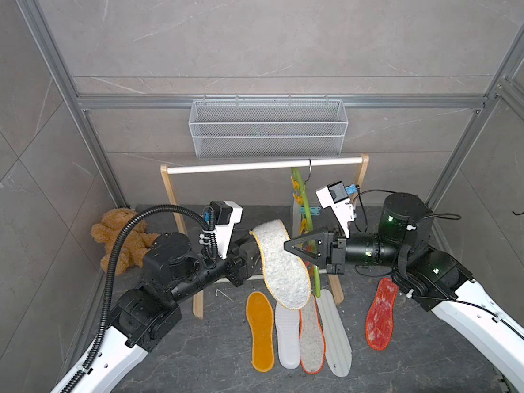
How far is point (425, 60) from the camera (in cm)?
86.7
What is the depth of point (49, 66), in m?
0.837
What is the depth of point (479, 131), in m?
0.998
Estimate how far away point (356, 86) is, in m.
0.921
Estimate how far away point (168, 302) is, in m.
0.483
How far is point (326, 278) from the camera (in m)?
1.029
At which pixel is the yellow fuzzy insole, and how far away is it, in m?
(260, 311), 0.946 m
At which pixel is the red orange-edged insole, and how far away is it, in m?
(380, 323), 0.925 m
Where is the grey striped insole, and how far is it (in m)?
(339, 356), 0.870 m
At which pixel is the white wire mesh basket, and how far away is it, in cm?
(324, 131), 90.5 cm
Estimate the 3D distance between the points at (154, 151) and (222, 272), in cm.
69.6
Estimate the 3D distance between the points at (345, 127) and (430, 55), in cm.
28.4
